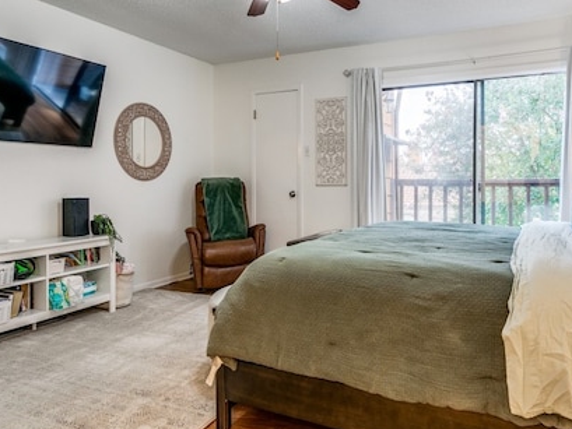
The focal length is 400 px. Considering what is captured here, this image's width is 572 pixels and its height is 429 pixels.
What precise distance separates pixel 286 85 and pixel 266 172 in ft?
3.55

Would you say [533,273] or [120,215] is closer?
[533,273]

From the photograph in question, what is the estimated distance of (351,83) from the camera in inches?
169

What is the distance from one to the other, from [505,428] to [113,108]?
13.6 feet

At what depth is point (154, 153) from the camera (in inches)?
182

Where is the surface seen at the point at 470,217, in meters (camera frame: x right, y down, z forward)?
(1.89, 0.03, 3.90)

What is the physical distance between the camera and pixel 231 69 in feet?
17.0

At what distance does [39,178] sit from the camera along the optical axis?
369cm

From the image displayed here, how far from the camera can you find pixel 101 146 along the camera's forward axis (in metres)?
4.13

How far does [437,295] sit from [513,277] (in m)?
0.29

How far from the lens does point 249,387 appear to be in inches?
73.6

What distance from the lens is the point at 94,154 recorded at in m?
4.08

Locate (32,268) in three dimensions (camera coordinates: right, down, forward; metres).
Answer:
(-1.87, 0.39, 3.41)

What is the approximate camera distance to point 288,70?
4725mm

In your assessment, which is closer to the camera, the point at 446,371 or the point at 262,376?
the point at 446,371

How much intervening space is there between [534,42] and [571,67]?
0.42 meters

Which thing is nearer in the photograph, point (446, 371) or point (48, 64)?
point (446, 371)

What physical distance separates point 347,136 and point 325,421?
3.26 metres

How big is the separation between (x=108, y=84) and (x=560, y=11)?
13.9 ft

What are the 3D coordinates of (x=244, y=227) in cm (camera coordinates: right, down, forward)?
(-44, 12, 474)

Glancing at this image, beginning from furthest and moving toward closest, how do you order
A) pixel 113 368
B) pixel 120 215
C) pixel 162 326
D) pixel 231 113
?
pixel 231 113 → pixel 120 215 → pixel 162 326 → pixel 113 368

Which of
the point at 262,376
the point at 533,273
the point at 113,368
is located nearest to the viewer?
the point at 533,273

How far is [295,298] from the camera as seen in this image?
1.74 meters
